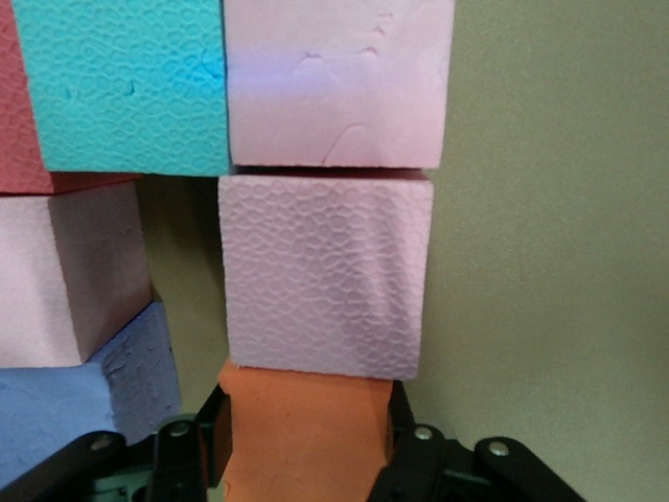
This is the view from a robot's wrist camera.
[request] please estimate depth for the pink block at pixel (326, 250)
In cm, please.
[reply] I'd say 11.4 cm.
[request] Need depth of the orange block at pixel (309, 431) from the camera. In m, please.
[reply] The orange block at pixel (309, 431) sits about 0.140 m away.
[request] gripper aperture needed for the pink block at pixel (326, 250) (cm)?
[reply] 5.7 cm wide.
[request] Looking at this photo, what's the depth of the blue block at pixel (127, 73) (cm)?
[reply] 11.0 cm, roughly.
